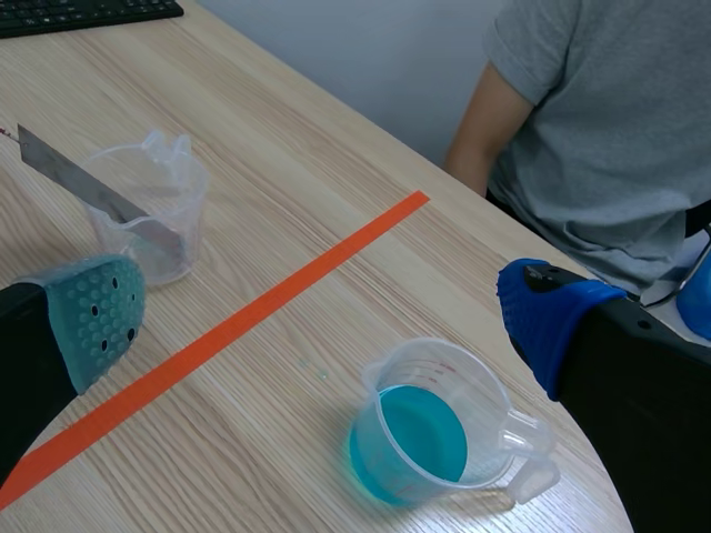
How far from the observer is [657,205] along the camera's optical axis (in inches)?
26.08

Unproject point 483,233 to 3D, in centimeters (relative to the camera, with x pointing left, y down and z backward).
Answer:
(-14.1, -3.6, -50.4)

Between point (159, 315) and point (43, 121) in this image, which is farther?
point (43, 121)

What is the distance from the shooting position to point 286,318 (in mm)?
373

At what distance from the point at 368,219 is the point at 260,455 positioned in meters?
0.27

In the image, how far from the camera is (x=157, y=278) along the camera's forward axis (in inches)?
13.68

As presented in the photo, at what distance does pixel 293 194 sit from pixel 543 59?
0.43 m

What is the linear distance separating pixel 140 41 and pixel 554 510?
0.73 meters

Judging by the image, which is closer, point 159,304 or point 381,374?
point 381,374

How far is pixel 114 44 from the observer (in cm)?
58.0

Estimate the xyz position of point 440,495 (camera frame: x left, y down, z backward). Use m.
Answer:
(-0.045, 0.133, -0.249)

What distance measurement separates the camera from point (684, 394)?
6.3 centimetres

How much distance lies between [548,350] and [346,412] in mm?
260

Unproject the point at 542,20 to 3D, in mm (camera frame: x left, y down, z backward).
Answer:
(-251, -340, -597)

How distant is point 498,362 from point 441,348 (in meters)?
0.13

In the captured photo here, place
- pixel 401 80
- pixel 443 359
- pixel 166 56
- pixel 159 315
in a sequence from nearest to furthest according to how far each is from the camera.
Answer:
pixel 443 359, pixel 159 315, pixel 166 56, pixel 401 80

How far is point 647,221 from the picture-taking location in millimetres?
693

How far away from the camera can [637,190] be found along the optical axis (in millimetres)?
671

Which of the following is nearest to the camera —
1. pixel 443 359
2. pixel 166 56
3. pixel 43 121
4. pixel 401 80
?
pixel 443 359

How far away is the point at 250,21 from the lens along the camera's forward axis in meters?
0.82

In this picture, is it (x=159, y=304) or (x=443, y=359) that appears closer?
(x=443, y=359)

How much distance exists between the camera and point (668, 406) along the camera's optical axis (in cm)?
6.6

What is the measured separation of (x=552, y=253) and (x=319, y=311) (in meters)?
0.30
